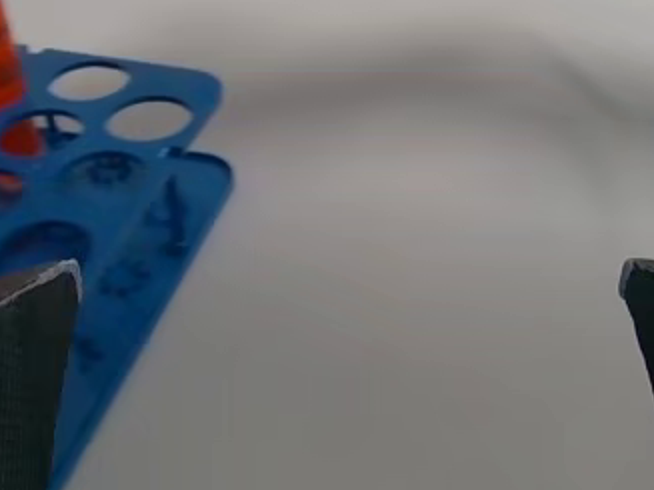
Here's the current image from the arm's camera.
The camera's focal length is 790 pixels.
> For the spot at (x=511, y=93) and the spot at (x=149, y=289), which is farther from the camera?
The spot at (x=511, y=93).
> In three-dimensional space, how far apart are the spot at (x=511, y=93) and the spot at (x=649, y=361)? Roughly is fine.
27 cm.
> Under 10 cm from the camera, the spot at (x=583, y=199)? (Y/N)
N.
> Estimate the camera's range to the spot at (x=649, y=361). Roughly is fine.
10 cm.
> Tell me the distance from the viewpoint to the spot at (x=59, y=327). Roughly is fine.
9 cm.
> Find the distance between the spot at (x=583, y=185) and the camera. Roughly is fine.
30 cm.
